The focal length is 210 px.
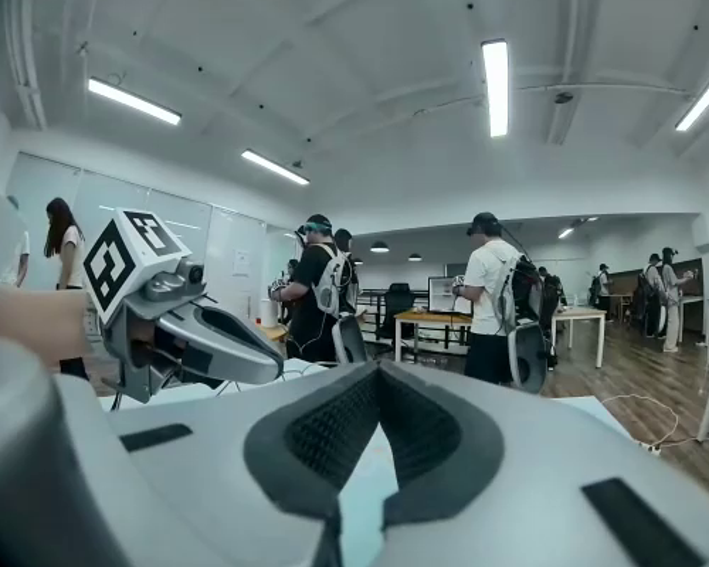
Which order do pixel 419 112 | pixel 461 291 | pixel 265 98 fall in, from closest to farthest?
1. pixel 461 291
2. pixel 419 112
3. pixel 265 98

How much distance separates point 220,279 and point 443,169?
4.505 m

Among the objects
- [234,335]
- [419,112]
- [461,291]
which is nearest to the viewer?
[234,335]

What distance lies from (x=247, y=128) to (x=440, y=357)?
4742 millimetres

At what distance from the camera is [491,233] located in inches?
52.07

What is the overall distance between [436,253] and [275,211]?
4.024 meters

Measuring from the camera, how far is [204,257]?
3547 millimetres

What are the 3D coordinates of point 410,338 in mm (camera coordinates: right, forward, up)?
(886, 3351, -893)

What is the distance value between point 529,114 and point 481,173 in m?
1.179

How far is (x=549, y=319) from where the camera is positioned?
192.8 cm

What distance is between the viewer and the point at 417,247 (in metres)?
5.310

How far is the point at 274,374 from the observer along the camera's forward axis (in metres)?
0.167

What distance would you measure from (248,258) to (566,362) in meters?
5.607

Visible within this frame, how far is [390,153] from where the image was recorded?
3580 mm

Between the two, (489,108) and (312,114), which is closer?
(489,108)

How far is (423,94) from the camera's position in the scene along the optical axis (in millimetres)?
2119

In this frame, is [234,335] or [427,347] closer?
[234,335]

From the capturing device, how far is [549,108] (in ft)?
5.234

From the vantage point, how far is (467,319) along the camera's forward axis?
2078mm

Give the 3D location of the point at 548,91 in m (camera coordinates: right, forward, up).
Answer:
(2.338, 1.369, 2.329)

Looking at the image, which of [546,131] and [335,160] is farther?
[335,160]

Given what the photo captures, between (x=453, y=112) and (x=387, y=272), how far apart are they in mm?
4022

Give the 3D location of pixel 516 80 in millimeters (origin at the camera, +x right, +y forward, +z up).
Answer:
(1888, 1440, 2404)
